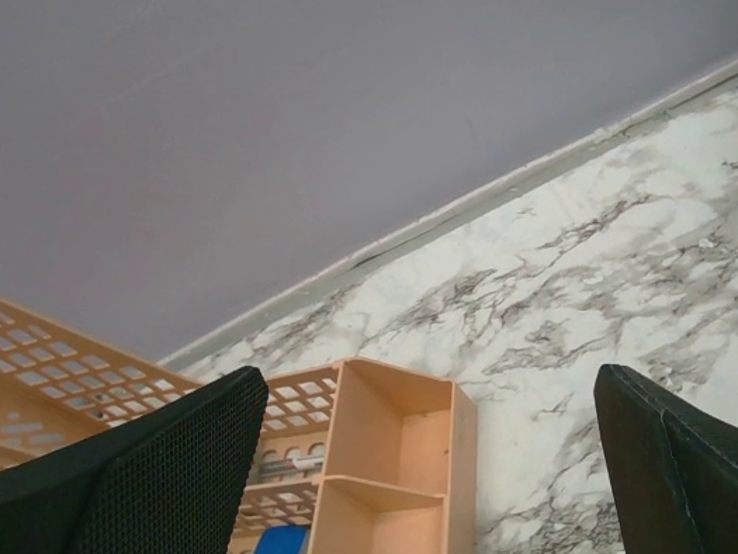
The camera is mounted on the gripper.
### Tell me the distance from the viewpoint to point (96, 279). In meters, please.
0.615 m

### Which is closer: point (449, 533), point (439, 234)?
point (449, 533)

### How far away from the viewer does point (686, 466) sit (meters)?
0.087 m

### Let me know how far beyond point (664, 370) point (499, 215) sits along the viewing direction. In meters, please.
0.173 m

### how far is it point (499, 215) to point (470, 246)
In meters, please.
0.041 m

